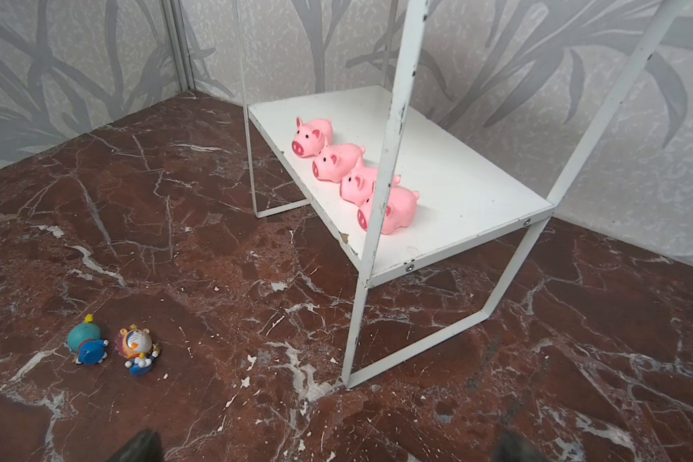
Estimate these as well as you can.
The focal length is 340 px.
Decreasing the gripper's distance from the brown-hooded figurine at x=136, y=350 requires a lateral move to the left.
The displacement taking the teal-hooded figurine at x=88, y=345 to the brown-hooded figurine at x=136, y=350, expressed in the camera's left/right, up/down and forward/back, is 0.05 m to the right, 0.00 m down and 0.00 m back.
